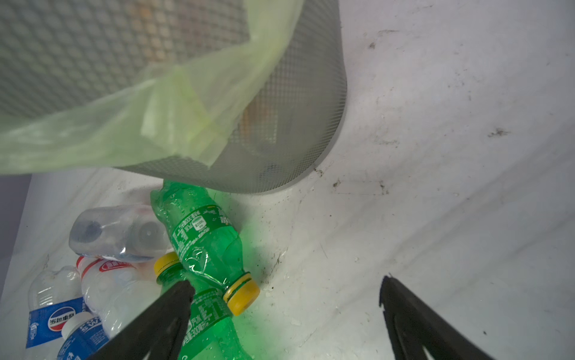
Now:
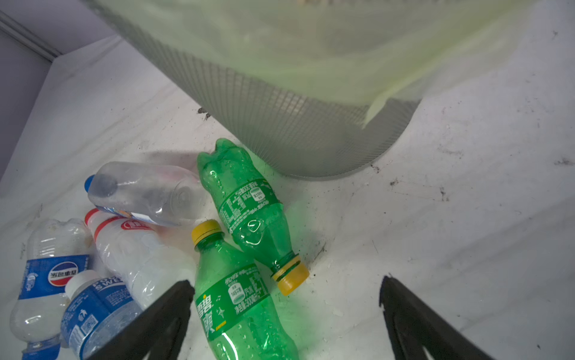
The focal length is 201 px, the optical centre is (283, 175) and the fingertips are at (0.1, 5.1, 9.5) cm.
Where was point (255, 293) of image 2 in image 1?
[203, 321]
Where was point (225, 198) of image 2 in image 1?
[171, 232]
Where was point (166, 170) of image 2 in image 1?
[129, 209]
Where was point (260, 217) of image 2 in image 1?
[202, 245]
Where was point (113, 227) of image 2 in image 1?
[94, 270]
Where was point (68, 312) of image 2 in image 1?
[59, 356]
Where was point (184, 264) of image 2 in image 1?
[151, 297]
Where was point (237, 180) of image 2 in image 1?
[181, 212]
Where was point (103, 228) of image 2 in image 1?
[86, 272]
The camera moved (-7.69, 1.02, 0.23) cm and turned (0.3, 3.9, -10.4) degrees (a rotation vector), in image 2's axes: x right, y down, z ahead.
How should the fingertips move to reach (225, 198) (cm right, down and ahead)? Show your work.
Same point in image 1: (171, 232)
Lens distortion: small
Without the rotation = (171, 232) rotated by (-0.3, -3.9, 10.4) degrees = (143, 212)
Parallax in x = 143 - 225 = -82 px
Pixels from centre = 143 - 283 = -140 px
Depth = (focal length × move right - pixels from centre × move ahead) / parallax = (201 × (-7.69) - (-140) × 0.23) / (-82) = (-1545.69 - (-32.2)) / (-82) = -1513.49 / (-82) = 18.5 cm
Right of the camera ≈ -5.4 cm
Down from the camera ≈ 1.9 cm
Offset = (right, down, depth) - fingertips = (-5.4, 1.9, 18.5) - (0.1, 5.1, 9.5) = (-5.5, -3.2, 9.0) cm
Is that point where the fingertips would close? no
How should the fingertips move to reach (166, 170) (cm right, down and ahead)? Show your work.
Same point in image 1: (129, 209)
Lens distortion: small
Without the rotation = (129, 209) rotated by (-0.3, -3.9, 10.4) degrees = (102, 181)
Parallax in x = 102 - 166 = -64 px
Pixels from centre = 102 - 283 = -181 px
Depth = (focal length × move right - pixels from centre × move ahead) / parallax = (201 × (-7.69) - (-181) × 0.23) / (-64) = (-1545.69 - (-41.63)) / (-64) = -1504.06 / (-64) = 23.5 cm
Right of the camera = (x - centre x) × depth / focal length = (166 - 283) × 23.5 / 201 = -13.7 cm
Down from the camera = (y - centre y) × depth / focal length = (170 - 175) × 23.5 / 201 = -0.6 cm
Offset = (right, down, depth) - fingertips = (-13.7, -0.6, 23.5) - (0.1, 5.1, 9.5) = (-13.8, -5.7, 14.0) cm
Is that point where the fingertips would close? no
